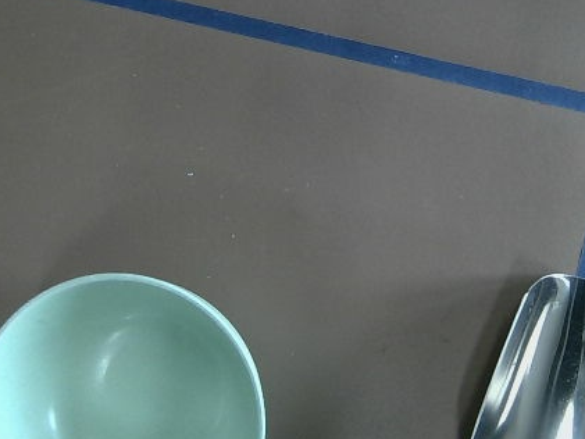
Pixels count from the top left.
How far does the camera sit from the metal scoop?

12.1 inches

